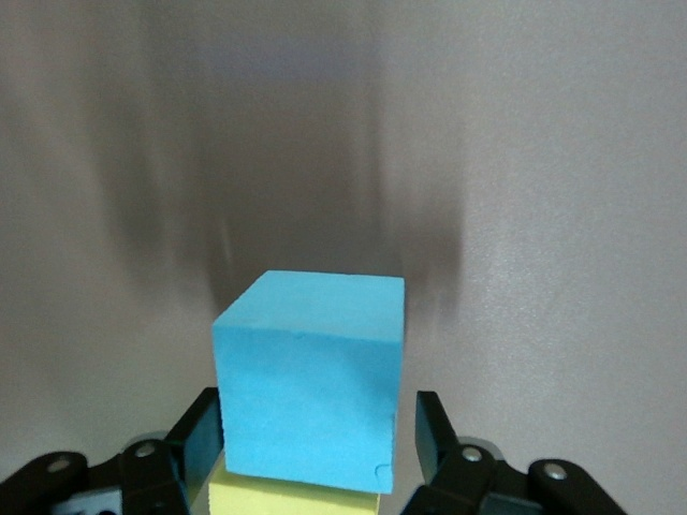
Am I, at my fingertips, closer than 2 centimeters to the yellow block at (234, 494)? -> No
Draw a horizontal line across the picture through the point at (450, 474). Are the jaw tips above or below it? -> Above
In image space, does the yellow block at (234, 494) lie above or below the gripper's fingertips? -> Below
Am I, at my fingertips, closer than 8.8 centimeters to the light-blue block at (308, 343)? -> Yes
